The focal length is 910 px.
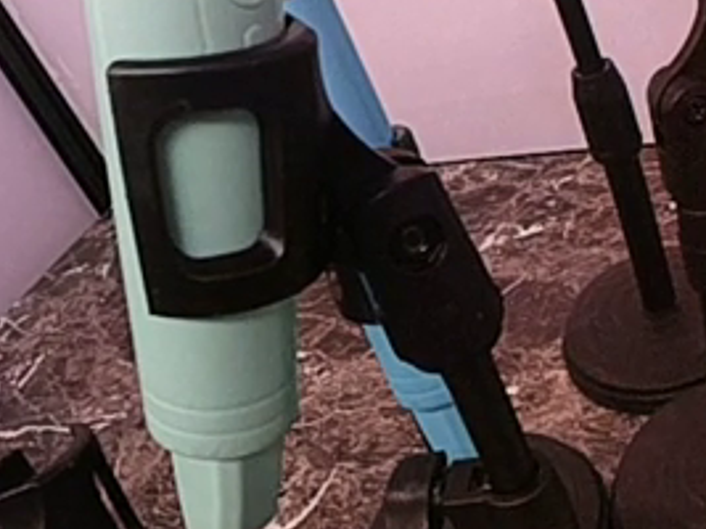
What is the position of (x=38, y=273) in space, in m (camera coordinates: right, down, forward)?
(-0.336, 0.009, 0.929)

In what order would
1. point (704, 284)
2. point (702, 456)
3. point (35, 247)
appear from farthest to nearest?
point (35, 247), point (702, 456), point (704, 284)

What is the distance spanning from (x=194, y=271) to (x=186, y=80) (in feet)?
0.108

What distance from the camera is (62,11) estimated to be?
830 millimetres

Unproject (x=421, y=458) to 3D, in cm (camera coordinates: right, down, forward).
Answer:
(1.9, 5.0, 23.3)

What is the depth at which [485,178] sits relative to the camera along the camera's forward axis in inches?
25.44

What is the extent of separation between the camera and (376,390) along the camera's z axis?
508mm

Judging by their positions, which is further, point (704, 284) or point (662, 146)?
point (704, 284)

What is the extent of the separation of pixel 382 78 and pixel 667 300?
0.345m

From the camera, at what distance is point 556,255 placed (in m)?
0.541

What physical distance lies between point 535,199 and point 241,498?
0.449 meters

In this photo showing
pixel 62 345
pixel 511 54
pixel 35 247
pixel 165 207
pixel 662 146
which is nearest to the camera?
pixel 165 207

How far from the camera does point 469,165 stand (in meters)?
0.675

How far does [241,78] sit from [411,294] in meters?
0.059

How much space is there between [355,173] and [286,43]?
0.115ft

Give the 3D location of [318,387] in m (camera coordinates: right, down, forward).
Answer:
(-0.020, 0.072, 0.533)

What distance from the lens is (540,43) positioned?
615 millimetres

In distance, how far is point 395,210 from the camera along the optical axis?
0.551 feet

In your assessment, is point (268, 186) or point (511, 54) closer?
point (268, 186)

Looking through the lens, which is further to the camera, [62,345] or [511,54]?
[62,345]

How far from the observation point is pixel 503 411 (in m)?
0.199

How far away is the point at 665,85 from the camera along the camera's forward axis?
0.833ft

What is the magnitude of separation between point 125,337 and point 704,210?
19.96 inches
